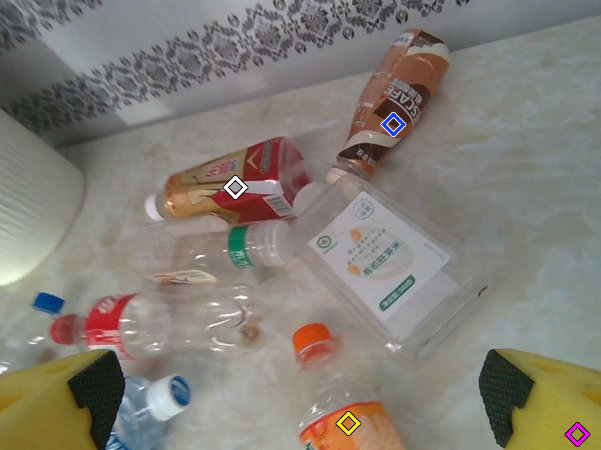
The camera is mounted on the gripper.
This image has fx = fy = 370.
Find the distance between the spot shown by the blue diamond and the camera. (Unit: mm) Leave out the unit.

326

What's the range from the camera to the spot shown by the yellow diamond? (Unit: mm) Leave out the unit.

216

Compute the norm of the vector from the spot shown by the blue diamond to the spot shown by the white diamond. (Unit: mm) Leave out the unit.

151

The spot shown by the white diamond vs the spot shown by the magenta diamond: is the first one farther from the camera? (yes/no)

yes

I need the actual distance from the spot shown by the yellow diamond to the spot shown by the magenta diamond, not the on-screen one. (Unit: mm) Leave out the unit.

173

